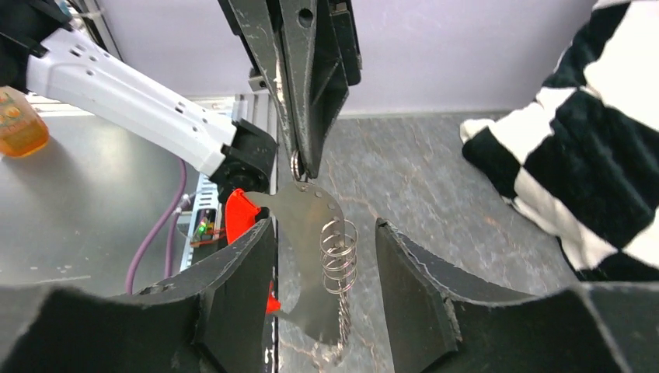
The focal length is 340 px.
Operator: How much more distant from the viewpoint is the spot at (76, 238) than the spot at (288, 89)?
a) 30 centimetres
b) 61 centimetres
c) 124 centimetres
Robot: a
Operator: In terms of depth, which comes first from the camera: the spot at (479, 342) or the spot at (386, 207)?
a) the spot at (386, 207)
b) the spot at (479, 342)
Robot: b
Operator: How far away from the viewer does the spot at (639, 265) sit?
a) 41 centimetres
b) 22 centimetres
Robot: a
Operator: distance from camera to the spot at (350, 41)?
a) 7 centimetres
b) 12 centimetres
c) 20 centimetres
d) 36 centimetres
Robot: c
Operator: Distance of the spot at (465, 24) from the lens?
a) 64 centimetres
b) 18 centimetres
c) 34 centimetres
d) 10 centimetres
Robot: a
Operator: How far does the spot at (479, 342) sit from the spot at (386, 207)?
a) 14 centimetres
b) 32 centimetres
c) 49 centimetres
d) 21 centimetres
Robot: c
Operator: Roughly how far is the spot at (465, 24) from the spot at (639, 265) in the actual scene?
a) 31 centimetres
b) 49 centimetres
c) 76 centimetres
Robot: b
